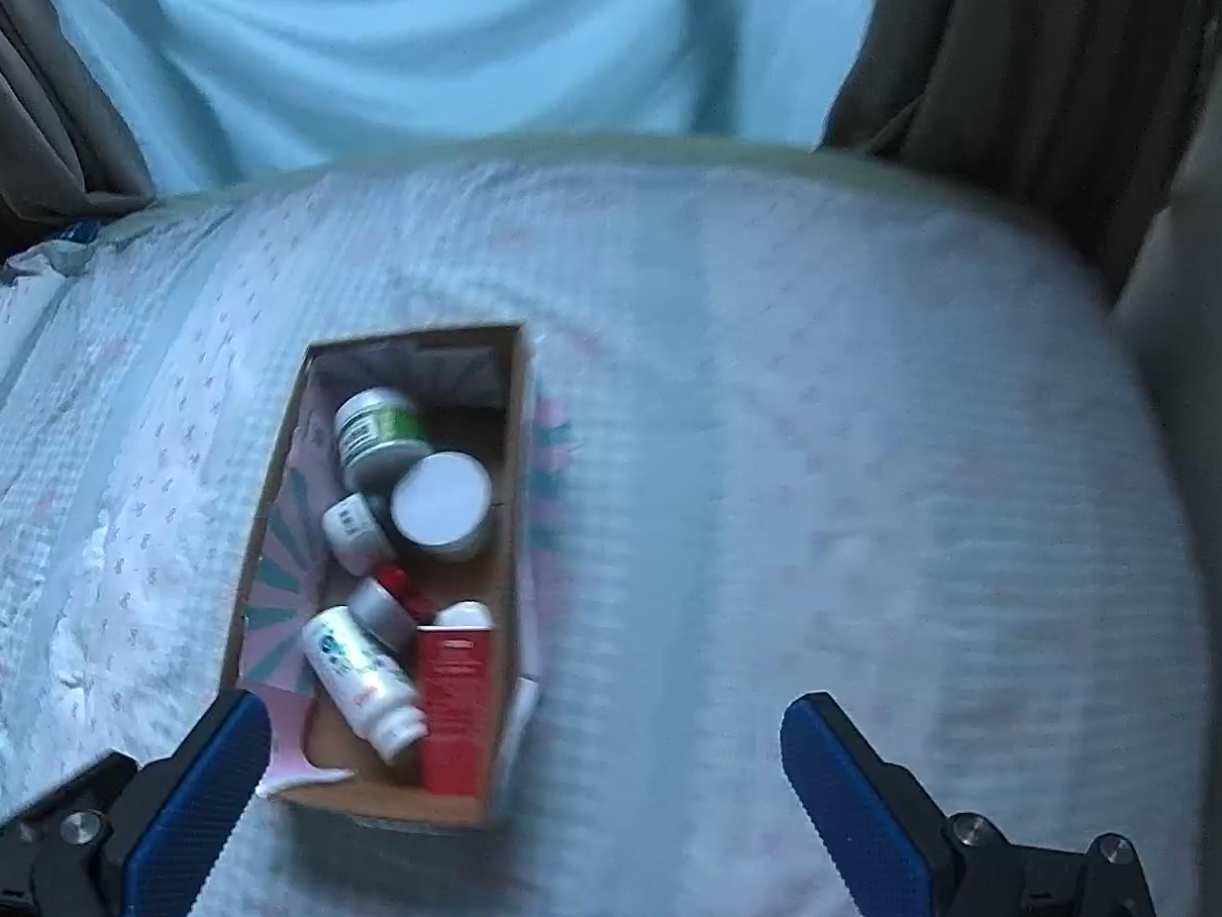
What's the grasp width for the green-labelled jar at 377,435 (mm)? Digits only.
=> 65
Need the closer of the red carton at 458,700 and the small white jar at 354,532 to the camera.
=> red carton
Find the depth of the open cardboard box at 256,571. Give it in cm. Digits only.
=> 36.1
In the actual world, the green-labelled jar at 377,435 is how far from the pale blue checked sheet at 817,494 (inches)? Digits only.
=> 12.6
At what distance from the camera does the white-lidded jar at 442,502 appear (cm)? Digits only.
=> 41.4
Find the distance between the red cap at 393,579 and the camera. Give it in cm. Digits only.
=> 40.0
